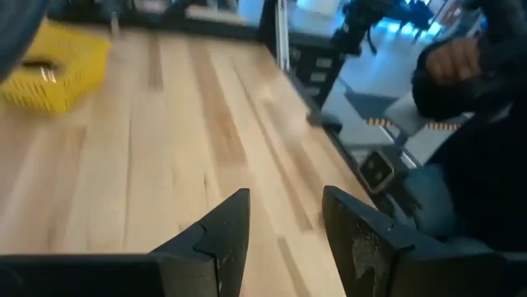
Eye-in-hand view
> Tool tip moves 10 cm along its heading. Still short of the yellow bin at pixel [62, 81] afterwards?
yes
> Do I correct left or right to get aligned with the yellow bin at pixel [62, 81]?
left
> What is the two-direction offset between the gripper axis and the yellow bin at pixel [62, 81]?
22.8 cm left, then 2.9 cm up
